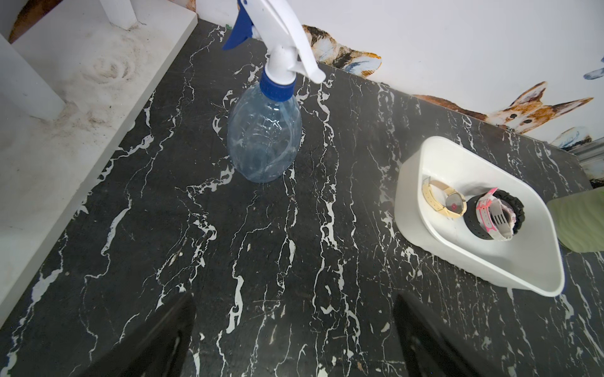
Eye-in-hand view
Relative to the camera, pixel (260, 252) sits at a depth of 255 mm.
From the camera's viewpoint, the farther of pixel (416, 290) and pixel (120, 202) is pixel (416, 290).
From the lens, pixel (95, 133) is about 241 mm away.
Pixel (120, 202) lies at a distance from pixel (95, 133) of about 82 mm.
